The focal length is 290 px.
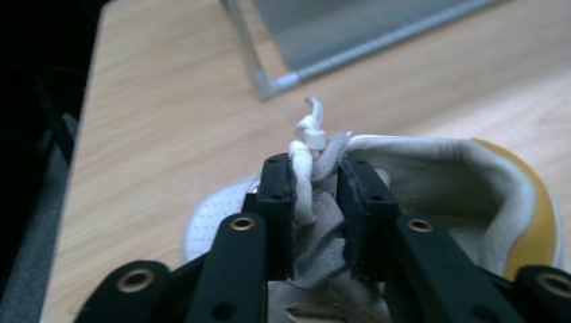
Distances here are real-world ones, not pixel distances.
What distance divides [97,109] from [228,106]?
150mm

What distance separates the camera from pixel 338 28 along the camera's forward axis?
265mm

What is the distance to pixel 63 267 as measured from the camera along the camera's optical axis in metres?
0.197

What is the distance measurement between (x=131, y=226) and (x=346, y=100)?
17.9 cm

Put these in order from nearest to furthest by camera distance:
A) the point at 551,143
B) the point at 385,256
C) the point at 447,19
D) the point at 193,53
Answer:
the point at 385,256 → the point at 551,143 → the point at 447,19 → the point at 193,53

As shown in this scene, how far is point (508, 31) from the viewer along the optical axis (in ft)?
0.718

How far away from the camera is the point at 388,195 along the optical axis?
79mm

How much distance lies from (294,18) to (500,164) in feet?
0.820

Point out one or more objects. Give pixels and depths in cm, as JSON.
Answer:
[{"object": "yellow-heeled shoe", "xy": [472, 195], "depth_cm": 12.9}]

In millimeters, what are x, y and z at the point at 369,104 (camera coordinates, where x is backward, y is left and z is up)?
(-211, -61, 42)

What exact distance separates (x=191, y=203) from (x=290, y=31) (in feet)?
0.614

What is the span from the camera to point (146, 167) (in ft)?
0.760

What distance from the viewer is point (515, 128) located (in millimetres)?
174

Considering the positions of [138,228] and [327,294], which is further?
[138,228]

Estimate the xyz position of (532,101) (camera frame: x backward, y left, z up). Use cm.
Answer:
(-18.1, -15.4, 3.8)

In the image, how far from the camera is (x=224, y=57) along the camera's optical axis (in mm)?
291

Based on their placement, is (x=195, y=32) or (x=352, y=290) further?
(x=195, y=32)

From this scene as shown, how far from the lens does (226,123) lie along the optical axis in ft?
0.777
